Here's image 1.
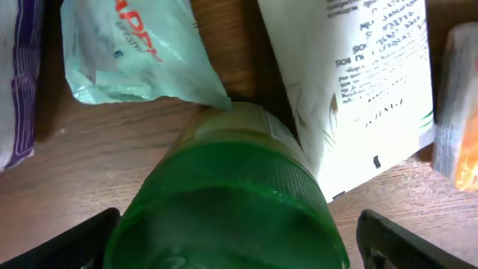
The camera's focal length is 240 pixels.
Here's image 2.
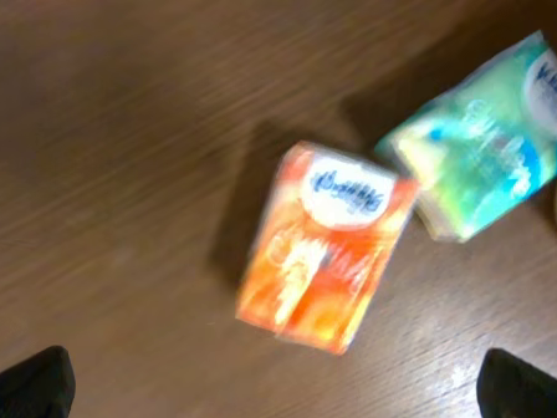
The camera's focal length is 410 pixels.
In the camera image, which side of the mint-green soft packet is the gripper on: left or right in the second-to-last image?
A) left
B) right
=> B
